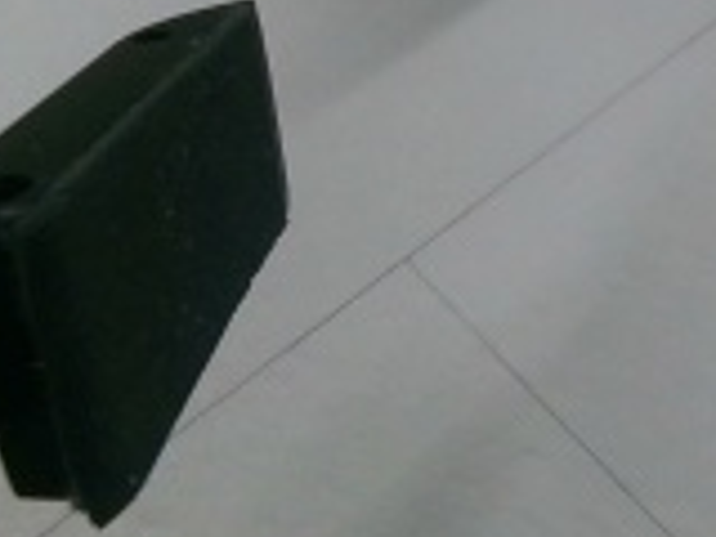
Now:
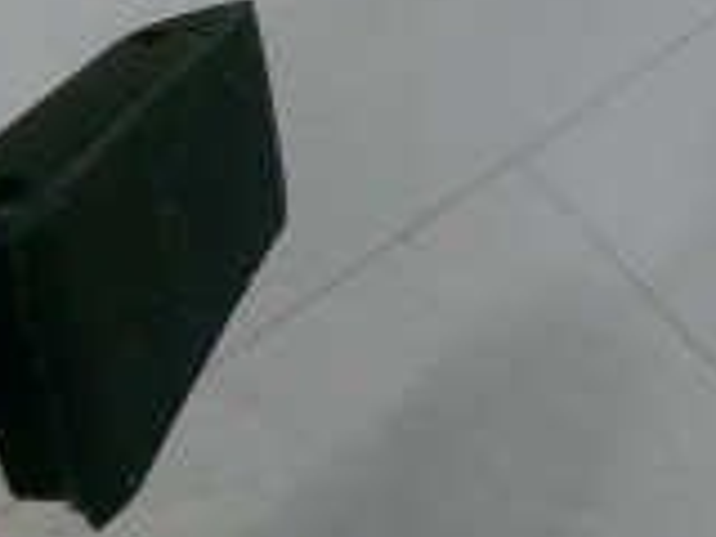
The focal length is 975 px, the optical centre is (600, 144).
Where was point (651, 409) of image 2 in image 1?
[533, 503]
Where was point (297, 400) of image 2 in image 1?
[193, 514]
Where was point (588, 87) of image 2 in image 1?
[473, 187]
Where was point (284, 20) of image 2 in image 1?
hidden
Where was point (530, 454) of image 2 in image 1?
out of view
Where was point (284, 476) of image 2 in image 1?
out of view
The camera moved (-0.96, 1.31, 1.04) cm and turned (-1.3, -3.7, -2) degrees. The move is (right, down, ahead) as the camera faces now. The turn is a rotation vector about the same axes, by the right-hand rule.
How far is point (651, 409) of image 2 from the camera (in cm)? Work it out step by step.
Same point in image 1: (533, 503)
Lens distortion: small
Corrected for the turn = (533, 503) rotated by (1.3, 3.7, 2) degrees = (584, 476)
Disparity in x = 584 - 651 = -67 px
Pixels from centre = 584 - 600 = -16 px
Depth = (focal length * move right - pixels from centre * move ahead) / disparity = (975 * (-0.96) - (-16) * 1.04) / (-67) = (-936 - (-16.64)) / (-67) = -919.36 / (-67) = 13.7 cm
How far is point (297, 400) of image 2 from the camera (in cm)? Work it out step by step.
Same point in image 1: (193, 514)
Lens distortion: small
Corrected for the turn = (193, 514) rotated by (1.3, 3.7, 2) degrees = (256, 467)
Disparity in y = 467 - 400 = 67 px
Pixels from centre = 467 - 144 = 323 px
Depth = (focal length * move down - pixels from centre * move ahead) / disparity = (975 * 1.31 - 323 * 1.04) / 67 = (1277.25 - 335.92) / 67 = 941.33 / 67 = 14.0 cm
